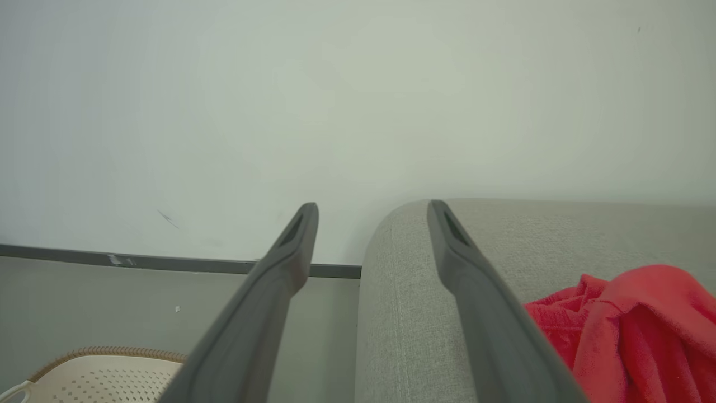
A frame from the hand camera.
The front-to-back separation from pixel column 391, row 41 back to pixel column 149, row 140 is 4.5 inches.
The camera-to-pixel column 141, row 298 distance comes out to 25.2 inches.
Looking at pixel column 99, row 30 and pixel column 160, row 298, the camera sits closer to pixel column 99, row 30.
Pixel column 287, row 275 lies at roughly 3.2 inches from the camera.
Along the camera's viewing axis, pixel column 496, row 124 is 17.9 inches out.
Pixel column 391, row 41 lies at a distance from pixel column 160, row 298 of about 28.9 inches.
